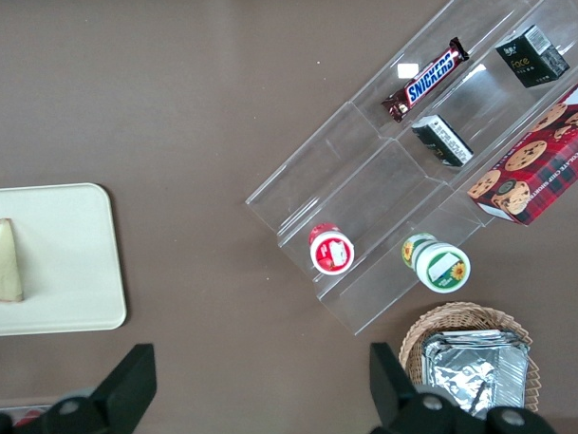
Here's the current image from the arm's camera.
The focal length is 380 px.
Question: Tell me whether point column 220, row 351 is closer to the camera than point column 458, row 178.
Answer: Nope

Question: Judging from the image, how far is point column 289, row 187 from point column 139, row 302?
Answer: Around 32.0 cm

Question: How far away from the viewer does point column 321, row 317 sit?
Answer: Around 63.8 cm

